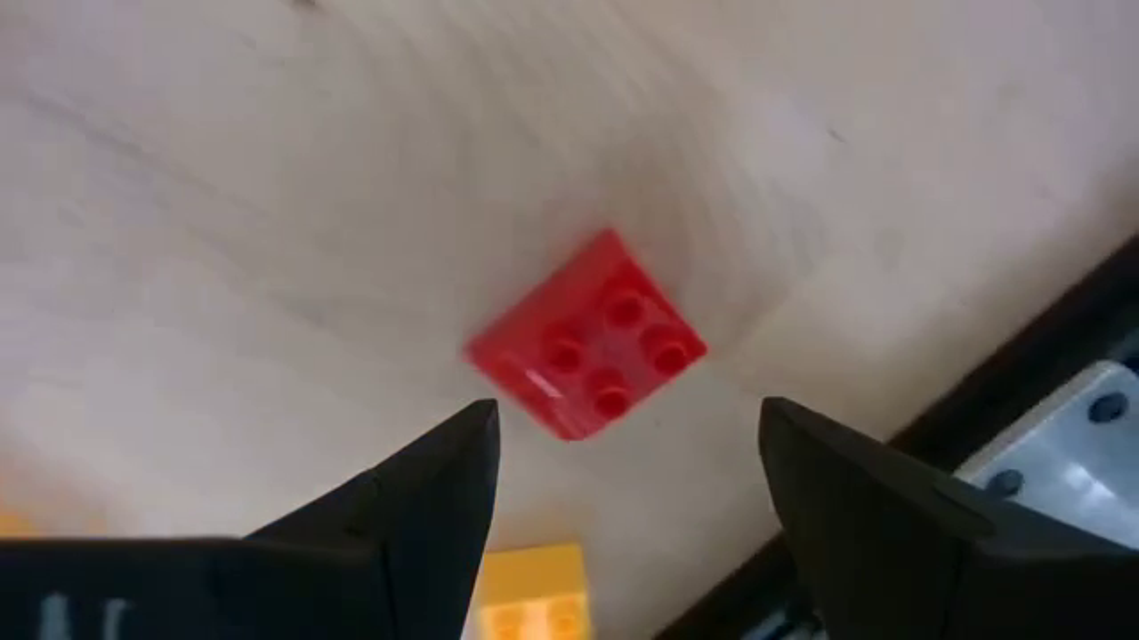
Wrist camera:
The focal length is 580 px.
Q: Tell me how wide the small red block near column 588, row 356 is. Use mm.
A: 44mm, roughly.
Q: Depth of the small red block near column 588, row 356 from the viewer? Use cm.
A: 13.5cm, roughly.
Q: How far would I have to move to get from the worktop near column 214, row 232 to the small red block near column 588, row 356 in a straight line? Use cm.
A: That's roughly 8.7cm.
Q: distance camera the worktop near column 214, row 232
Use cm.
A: Roughly 12.4cm.
